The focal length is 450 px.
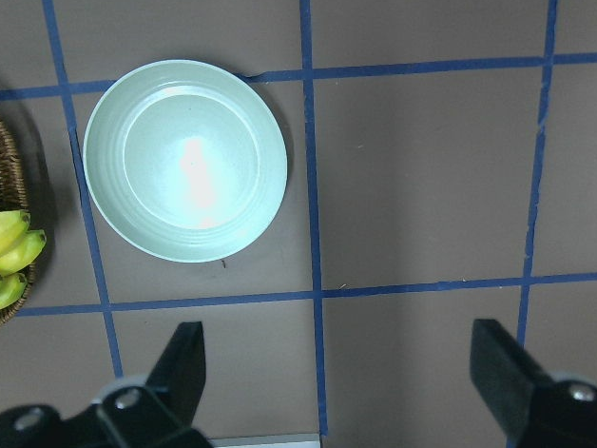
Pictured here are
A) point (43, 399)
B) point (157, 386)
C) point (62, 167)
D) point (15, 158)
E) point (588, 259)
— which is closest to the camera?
point (157, 386)

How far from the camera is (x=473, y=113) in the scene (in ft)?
1.47

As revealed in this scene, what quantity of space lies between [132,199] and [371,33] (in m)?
0.29

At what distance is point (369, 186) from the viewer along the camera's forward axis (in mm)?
468

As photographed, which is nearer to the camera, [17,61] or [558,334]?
[17,61]

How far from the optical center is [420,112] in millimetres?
447

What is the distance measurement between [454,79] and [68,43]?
1.231ft

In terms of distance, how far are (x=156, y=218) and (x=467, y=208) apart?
330mm

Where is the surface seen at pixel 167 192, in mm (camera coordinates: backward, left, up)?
(-459, 134, 32)

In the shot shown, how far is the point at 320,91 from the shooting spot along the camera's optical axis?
44.0 centimetres

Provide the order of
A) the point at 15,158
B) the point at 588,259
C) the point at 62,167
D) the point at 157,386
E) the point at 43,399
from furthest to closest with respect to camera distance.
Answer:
the point at 43,399, the point at 588,259, the point at 62,167, the point at 15,158, the point at 157,386

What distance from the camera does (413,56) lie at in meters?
0.43

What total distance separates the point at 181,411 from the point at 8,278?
1.285 ft

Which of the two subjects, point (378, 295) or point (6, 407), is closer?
point (378, 295)

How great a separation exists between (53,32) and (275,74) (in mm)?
212

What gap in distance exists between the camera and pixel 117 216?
452mm

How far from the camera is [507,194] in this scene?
18.62 inches

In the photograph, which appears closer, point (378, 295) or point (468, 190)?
point (468, 190)

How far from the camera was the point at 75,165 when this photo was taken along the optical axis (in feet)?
1.50

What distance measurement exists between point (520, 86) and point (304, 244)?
0.896 feet

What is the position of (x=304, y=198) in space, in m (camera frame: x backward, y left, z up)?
(-0.471, -0.007, 0.027)

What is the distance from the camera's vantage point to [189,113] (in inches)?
17.20

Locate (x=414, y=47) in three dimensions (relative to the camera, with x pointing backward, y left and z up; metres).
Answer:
(-0.429, -0.112, 0.172)
